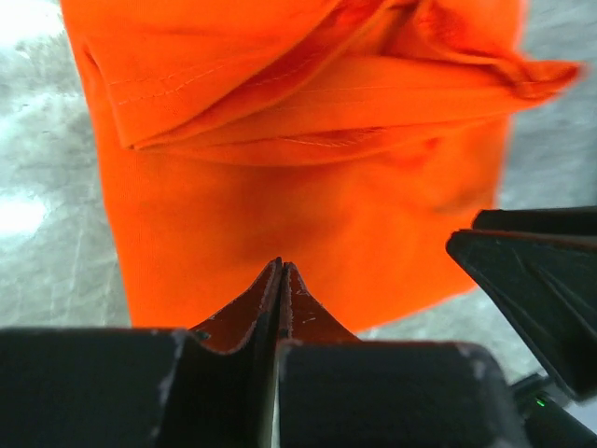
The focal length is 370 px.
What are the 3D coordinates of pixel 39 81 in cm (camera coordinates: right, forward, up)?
(-9.4, 13.2, 5.3)

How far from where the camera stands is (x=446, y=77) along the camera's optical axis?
168mm

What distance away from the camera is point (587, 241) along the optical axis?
0.452ft

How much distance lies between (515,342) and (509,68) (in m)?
0.30

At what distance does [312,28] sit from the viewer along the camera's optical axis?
0.14 meters

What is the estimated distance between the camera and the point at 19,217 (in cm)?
14.5

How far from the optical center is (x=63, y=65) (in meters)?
0.13

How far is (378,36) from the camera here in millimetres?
155

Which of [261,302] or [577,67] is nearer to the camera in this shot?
[261,302]

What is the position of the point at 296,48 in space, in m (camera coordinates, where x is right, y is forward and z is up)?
(0.000, 0.130, 0.064)

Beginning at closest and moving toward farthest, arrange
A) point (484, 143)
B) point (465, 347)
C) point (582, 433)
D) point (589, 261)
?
point (465, 347)
point (589, 261)
point (484, 143)
point (582, 433)

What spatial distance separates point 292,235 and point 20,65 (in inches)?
4.95

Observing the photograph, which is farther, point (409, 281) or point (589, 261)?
point (409, 281)

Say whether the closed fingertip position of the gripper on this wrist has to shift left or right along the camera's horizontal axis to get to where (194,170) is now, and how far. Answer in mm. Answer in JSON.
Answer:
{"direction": "left", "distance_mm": 37}

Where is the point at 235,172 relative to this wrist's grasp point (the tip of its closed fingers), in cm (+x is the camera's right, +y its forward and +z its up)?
(-2.1, 0.9, 4.1)

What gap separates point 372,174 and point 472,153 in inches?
3.06

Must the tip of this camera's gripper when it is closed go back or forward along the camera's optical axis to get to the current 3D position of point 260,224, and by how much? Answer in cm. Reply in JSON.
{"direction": "forward", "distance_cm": 2.3}

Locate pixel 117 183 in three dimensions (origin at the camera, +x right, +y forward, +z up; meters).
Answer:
(-0.070, 0.141, 0.017)

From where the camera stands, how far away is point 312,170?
0.17 m

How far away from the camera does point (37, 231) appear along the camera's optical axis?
0.490ft

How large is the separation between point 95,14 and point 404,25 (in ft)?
0.40

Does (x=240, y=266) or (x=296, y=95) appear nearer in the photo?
(x=296, y=95)

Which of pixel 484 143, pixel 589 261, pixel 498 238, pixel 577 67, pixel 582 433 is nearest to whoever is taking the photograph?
pixel 589 261

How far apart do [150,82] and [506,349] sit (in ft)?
1.30

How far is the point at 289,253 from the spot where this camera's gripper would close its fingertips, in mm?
35

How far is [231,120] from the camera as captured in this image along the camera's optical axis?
0.415ft

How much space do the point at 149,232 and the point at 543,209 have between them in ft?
0.60
